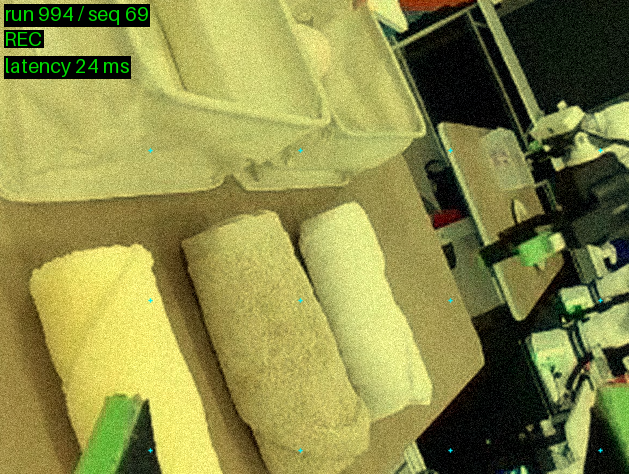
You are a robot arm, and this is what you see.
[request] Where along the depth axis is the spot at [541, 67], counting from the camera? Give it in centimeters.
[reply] It's about 422.1 centimetres away.
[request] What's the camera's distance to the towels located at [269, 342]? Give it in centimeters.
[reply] I'd estimate 57.4 centimetres.
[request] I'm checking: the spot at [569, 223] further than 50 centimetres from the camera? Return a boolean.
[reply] true
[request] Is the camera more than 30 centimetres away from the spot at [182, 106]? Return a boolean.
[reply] true
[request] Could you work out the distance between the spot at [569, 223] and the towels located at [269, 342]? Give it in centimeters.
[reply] It comes to 35.2 centimetres.
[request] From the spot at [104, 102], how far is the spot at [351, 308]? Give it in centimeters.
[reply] The distance is about 39.5 centimetres.
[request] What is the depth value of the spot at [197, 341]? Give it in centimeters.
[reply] I'd estimate 60.2 centimetres.
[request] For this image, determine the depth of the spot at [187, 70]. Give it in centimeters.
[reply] It's roughly 70.4 centimetres from the lens.
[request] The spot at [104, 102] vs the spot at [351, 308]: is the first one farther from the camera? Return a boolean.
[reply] false
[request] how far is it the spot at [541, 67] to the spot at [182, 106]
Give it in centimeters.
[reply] It comes to 409.1 centimetres.
